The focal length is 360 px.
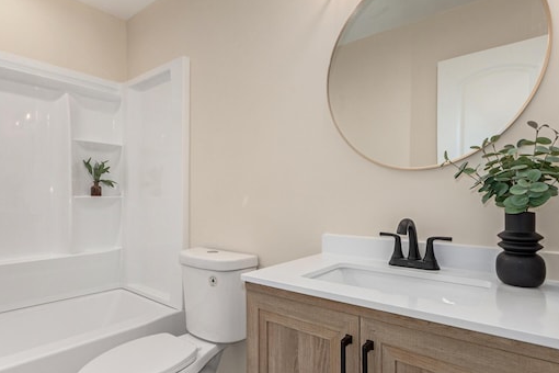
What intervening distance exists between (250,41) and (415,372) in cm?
165

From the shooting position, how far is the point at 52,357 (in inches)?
61.5

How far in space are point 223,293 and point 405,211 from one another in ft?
2.99

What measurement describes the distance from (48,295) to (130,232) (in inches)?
25.4

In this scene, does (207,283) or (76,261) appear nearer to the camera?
(207,283)

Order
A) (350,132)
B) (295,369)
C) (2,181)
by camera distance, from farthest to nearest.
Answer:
(2,181)
(350,132)
(295,369)

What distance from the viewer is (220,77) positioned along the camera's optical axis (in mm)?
2014

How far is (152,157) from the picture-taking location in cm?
250

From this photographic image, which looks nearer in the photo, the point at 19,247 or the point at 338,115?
the point at 338,115

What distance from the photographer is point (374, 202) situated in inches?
55.1

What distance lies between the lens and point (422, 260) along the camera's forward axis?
1210 millimetres

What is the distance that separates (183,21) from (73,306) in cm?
197

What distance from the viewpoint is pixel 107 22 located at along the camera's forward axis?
2668 millimetres

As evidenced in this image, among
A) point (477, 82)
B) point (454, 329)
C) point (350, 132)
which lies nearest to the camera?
point (454, 329)

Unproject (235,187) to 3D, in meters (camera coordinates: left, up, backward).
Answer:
(0.24, 0.00, -1.92)

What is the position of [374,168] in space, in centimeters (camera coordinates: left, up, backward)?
(-37, 7, -141)

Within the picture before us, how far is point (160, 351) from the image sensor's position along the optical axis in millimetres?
1528

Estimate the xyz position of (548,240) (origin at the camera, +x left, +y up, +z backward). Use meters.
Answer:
(-0.80, -0.16, -1.06)

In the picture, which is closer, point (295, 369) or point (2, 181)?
point (295, 369)

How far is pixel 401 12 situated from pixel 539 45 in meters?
0.49

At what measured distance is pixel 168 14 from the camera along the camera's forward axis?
2.39 metres

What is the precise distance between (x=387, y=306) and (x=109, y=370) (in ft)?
3.81

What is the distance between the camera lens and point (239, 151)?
1905 mm
